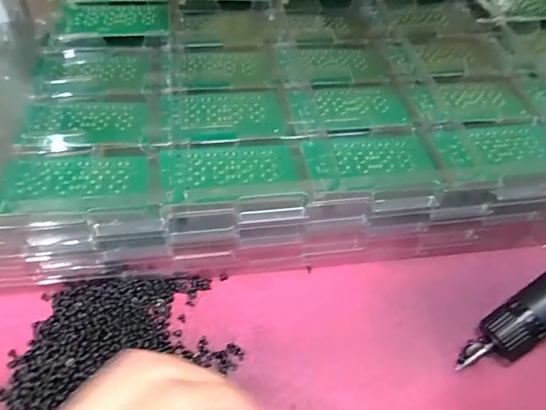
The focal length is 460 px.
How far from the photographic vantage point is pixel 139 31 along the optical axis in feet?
1.488

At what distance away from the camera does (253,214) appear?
331 millimetres

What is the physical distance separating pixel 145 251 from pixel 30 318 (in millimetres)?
95

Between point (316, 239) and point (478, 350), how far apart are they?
0.467ft

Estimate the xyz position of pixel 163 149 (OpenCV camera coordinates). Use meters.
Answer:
(-0.090, -0.046, 0.371)

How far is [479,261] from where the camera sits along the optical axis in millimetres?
401

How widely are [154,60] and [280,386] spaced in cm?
31.7

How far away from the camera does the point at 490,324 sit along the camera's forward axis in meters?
0.339

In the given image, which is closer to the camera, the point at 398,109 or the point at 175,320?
the point at 175,320

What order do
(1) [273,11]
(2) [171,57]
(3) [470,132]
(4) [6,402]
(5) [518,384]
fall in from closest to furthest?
(4) [6,402] → (5) [518,384] → (3) [470,132] → (2) [171,57] → (1) [273,11]

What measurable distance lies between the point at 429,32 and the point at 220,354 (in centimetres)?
39.9

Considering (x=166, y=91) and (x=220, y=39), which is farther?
(x=220, y=39)

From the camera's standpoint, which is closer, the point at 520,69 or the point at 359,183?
the point at 359,183

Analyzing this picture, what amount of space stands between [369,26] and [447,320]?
0.323m

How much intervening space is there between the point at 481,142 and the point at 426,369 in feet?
0.644

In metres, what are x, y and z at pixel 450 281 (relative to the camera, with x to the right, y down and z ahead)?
(0.146, 0.063, 0.386)

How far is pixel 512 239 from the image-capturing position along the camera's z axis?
402mm

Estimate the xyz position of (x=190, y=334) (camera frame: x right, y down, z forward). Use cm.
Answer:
(-6.1, 9.4, 33.9)

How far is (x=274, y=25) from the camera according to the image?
49.9 centimetres

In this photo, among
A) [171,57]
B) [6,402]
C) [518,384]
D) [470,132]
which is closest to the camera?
[6,402]

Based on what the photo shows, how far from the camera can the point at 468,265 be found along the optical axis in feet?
1.304

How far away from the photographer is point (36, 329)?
329 millimetres

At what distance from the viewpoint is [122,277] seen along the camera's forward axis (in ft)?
1.159
